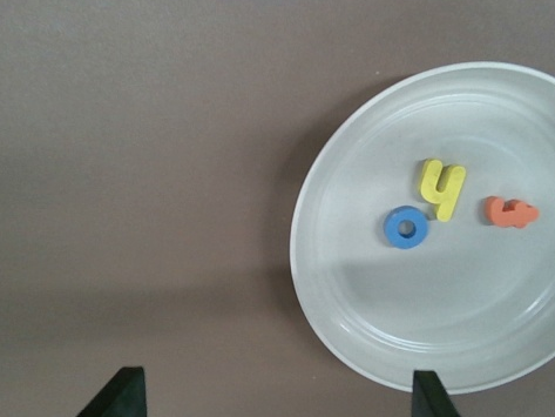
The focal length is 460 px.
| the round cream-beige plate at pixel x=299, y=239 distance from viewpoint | 0.251 meters |
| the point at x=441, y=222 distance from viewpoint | 0.267 meters |
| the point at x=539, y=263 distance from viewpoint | 0.273 meters |
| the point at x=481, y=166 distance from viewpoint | 0.257 meters |
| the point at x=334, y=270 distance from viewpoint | 0.272 meters |
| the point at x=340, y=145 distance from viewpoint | 0.239 meters |
